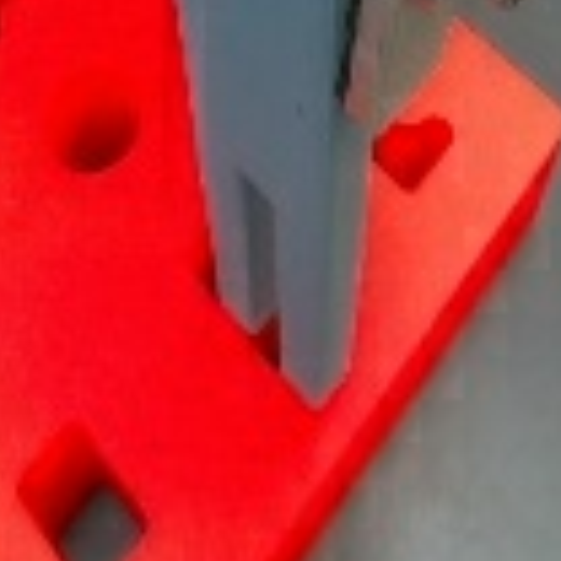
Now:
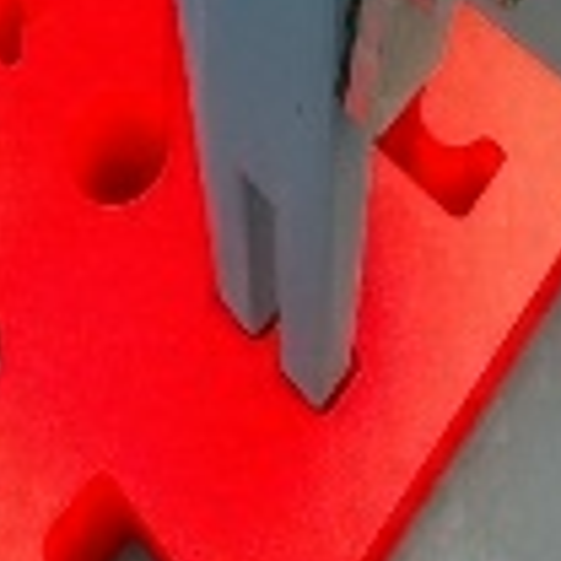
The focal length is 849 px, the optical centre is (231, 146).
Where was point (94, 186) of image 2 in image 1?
[72, 156]
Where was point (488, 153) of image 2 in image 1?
[438, 131]
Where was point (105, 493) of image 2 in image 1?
[78, 440]
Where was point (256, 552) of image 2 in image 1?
[214, 494]
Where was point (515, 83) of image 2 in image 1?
[465, 66]
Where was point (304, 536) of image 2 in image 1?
[259, 480]
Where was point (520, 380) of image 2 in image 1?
[467, 342]
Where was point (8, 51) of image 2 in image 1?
out of view
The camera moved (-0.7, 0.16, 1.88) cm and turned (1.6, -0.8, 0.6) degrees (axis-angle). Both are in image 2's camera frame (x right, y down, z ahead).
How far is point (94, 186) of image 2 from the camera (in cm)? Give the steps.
Match in image 1: (72, 156)
Lens distortion: small, but non-square pixels can throw off triangulation
Depth by eye ≈ 30.0 cm
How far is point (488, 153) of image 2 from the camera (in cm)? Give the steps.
Match in image 1: (438, 131)
Lens distortion: small
Without the rotation = (438, 131) rotated by (-1.6, 0.8, -0.6) degrees = (451, 152)
Shift in x = 451 − 488 = -37 px
Pixels from centre = 451 − 231 = 220 px
Depth = (focal length × move right − pixels from centre × move ahead) ÷ shift = (849 × (-0.7) − 220 × 1.88) ÷ (-37) = (-594.3 − 413.6) ÷ (-37) = -1007.9 ÷ (-37) = 27.2 cm
